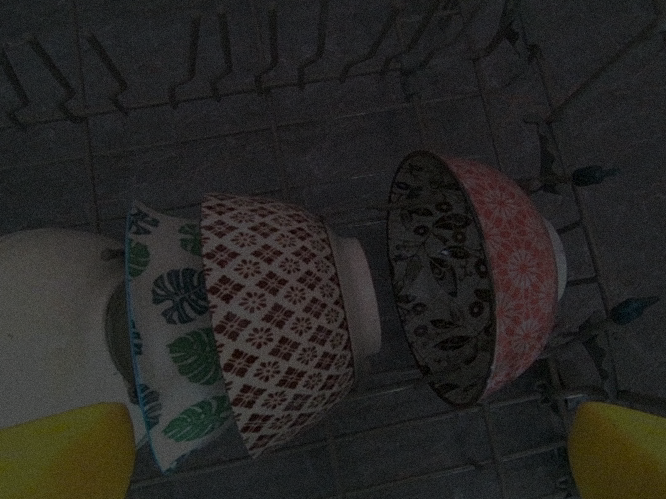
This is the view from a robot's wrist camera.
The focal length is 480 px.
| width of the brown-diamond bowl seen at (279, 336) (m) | 0.048 |
